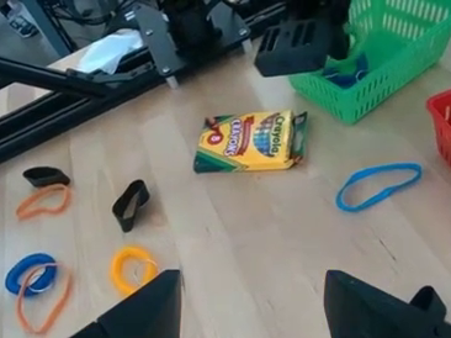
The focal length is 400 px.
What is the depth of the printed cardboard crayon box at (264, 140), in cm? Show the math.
True size ≈ 11.1 cm
Edges: (199, 143), (305, 139)
Apparent size = √((305 - 199)² + (143 - 139)²) = 106 px
Distance from the camera = focal length · true size / apparent size = 400 · 11.1 / 106 = 41.9 cm
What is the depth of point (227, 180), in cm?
40.4
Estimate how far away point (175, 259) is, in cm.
37.1
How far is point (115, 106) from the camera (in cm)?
53.3
